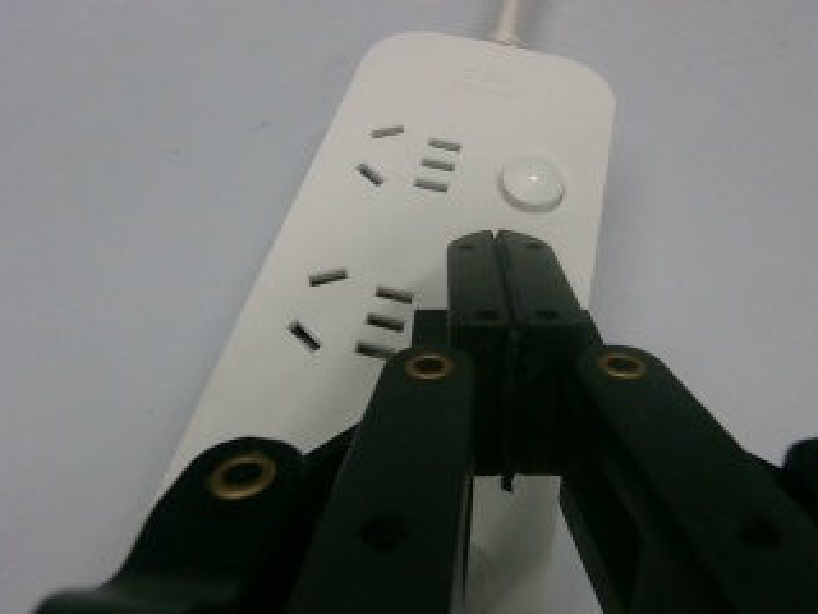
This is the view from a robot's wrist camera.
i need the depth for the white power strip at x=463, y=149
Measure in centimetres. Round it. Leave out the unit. 14
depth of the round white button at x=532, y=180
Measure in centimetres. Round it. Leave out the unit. 13
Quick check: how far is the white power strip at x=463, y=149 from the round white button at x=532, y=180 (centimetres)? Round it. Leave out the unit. 2
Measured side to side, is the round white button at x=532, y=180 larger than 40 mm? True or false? False
